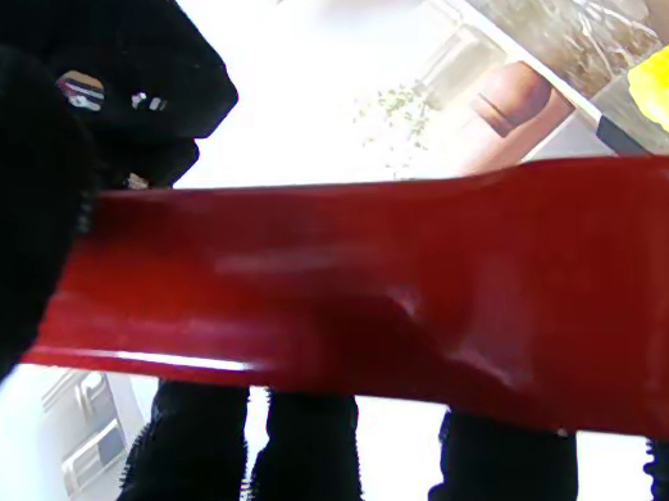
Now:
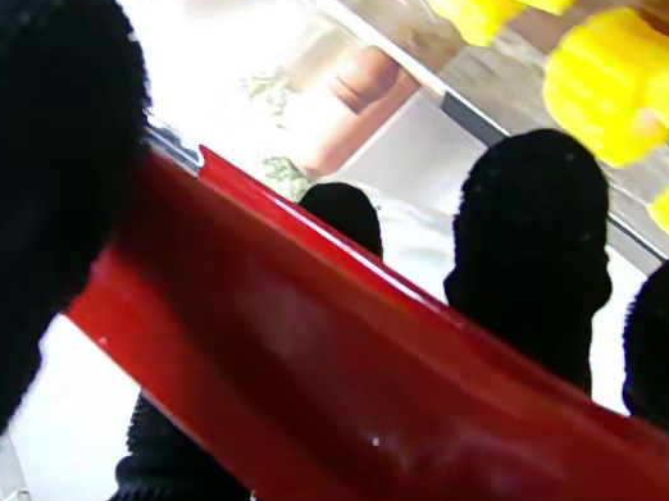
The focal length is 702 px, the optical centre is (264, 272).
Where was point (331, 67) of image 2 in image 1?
[474, 83]
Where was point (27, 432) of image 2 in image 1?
hidden
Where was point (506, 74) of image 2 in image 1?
out of view
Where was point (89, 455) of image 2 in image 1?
hidden
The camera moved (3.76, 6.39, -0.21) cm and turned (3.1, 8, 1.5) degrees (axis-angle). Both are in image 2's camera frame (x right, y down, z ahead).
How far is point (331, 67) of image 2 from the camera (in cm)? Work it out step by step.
Same point in image 1: (474, 83)
Lens distortion: small
With the camera's turn undone = (474, 83) rotated by (-3.1, -8, -1.5) degrees = (365, 124)
Parallax in y = 124 − 67 = 57 px
Pixels from centre = 124 − 272 = -148 px
Depth = (focal length × move down − pixels from centre × move ahead) ÷ parallax = (702 × 6.39 − (-148) × (-0.21)) ÷ 57 = (4485.78 − 31.08) ÷ 57 = 4454.7 ÷ 57 = 78.2 cm
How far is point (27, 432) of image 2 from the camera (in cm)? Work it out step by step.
Same point in image 1: hidden, so can't triangulate
Depth by eye ≈ 80.1 cm
